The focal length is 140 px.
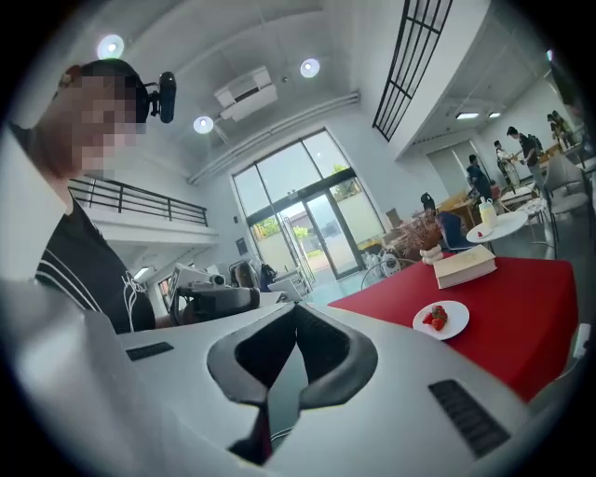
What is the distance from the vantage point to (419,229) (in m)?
0.510

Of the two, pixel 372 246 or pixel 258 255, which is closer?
pixel 372 246

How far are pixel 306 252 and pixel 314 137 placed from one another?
3.642m

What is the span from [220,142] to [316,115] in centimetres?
327.3

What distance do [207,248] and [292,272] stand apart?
9.350 ft

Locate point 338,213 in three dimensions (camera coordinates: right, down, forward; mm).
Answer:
(1099, -607, 3689)

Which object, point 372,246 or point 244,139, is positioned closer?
point 372,246

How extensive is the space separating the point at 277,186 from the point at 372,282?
3.508m

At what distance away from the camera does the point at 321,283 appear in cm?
367.9

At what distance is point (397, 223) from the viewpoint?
9.113ft

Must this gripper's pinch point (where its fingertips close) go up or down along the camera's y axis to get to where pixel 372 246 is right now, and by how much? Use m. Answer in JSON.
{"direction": "down", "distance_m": 0.198}

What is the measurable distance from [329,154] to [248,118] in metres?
2.717

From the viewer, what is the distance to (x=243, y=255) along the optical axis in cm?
375.1

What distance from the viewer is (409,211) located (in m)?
3.015

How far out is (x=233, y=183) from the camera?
13.696ft

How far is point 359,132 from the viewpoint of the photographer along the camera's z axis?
3.414 metres

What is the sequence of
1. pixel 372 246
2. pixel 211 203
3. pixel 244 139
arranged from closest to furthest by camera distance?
pixel 372 246 → pixel 244 139 → pixel 211 203

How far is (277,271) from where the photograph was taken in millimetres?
3826

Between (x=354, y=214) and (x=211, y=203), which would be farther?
(x=211, y=203)

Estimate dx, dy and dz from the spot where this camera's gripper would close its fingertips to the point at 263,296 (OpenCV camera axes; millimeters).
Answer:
(-731, 1233, 2702)

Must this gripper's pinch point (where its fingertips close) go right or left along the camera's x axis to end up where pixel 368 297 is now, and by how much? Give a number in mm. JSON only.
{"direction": "right", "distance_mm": 336}

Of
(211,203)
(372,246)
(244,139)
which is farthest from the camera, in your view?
(211,203)

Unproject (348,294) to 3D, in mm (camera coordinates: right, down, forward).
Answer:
(984, 1134, 2517)

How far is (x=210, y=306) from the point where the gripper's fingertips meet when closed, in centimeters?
13.3

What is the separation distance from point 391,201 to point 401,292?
349.2 cm

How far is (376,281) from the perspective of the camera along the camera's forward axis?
8.285 ft

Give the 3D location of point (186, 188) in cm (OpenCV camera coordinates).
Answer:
(-351.0, -150.6, 364.4)
